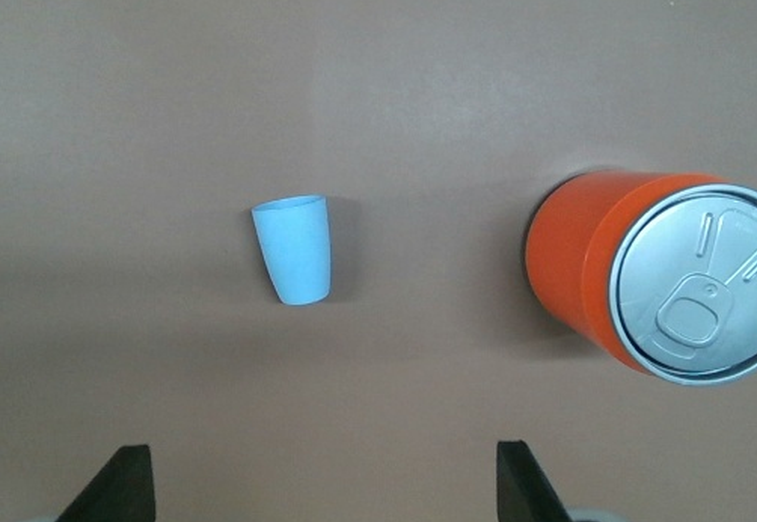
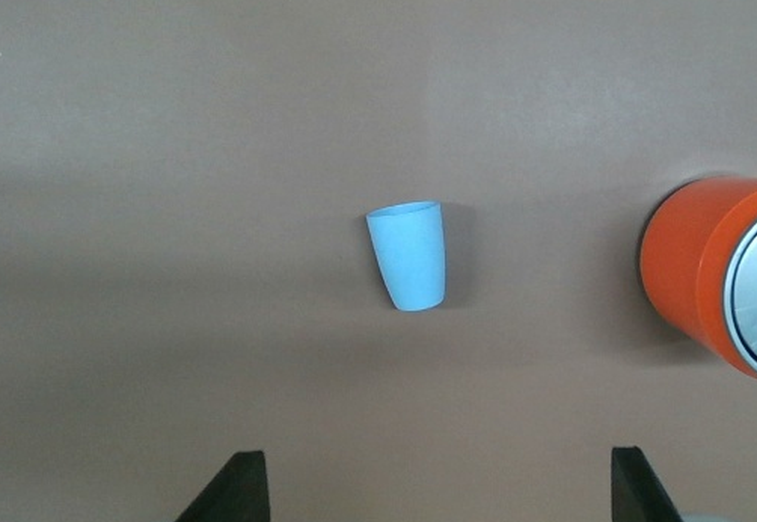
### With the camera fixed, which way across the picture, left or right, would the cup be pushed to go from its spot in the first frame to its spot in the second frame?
Right.

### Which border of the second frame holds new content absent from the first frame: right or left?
Left.

